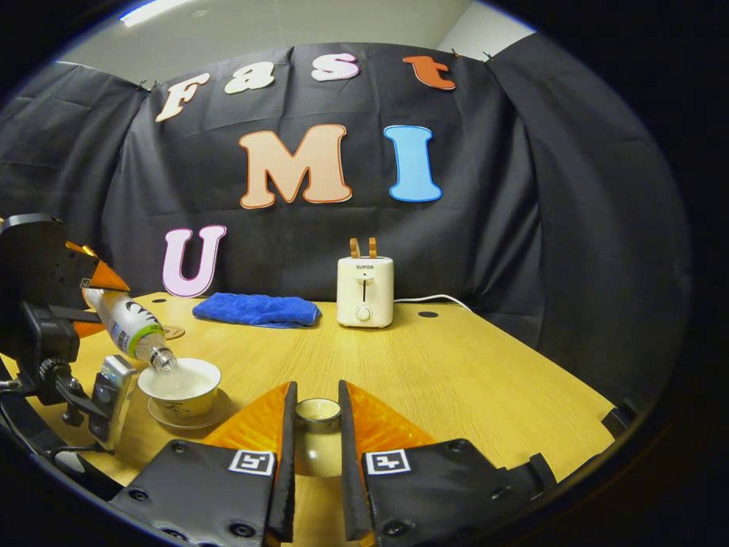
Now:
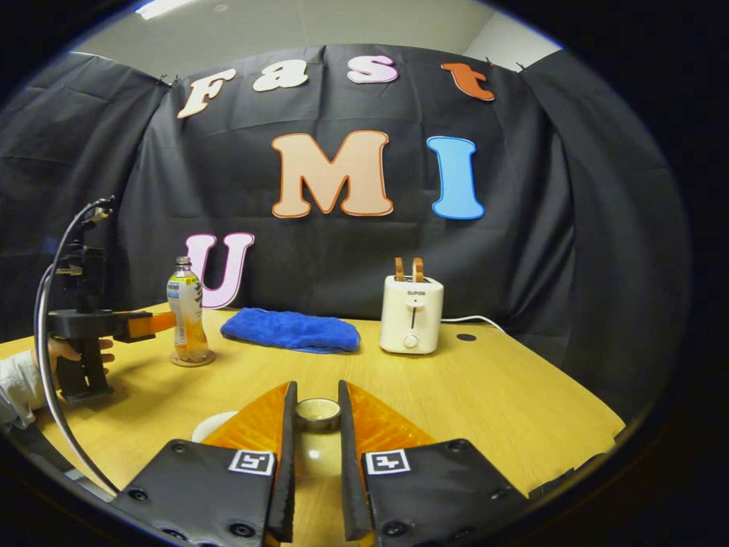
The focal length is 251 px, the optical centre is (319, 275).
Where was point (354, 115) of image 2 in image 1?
[315, 111]
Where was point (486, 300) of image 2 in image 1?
[449, 279]
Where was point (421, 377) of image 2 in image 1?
[376, 349]
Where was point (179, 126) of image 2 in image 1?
[157, 129]
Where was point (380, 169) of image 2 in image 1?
[338, 159]
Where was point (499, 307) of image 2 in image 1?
[463, 285]
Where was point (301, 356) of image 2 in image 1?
[262, 331]
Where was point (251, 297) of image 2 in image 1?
[226, 285]
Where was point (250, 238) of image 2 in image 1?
[223, 229]
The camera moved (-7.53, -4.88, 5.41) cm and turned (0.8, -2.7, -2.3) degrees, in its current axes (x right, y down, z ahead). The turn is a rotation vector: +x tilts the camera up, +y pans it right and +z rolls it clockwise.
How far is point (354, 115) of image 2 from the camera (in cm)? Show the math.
Match in image 1: (315, 111)
Lens distortion: too large to triangulate
Estimated depth ≈ 69.5 cm
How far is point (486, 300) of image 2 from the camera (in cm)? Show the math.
Match in image 1: (449, 279)
Lens distortion: too large to triangulate
Estimated depth ≈ 73.2 cm
